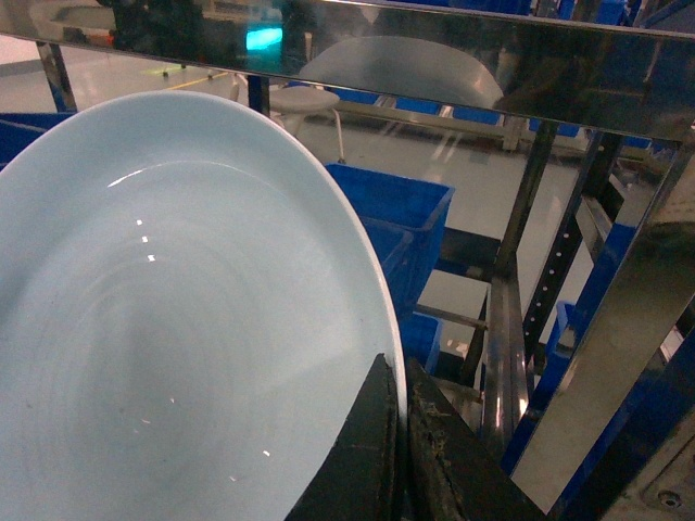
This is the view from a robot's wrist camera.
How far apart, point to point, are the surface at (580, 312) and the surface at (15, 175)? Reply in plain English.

~27.1 cm

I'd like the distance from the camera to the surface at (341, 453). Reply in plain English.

Roughly 6.9 cm from the viewpoint.

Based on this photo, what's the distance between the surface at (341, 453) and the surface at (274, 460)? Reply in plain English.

Straight line: 5.1 cm.

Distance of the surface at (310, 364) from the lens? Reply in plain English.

The surface at (310, 364) sits about 11.2 cm away.

